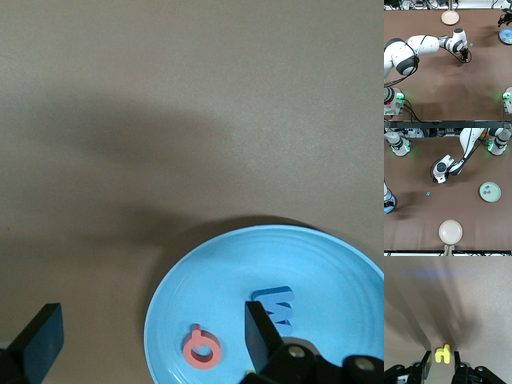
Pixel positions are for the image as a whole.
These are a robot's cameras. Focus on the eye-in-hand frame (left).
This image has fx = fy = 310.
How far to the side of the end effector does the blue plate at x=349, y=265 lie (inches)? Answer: 5.6in right
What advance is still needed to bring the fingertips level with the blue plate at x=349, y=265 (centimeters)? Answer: 6.6cm
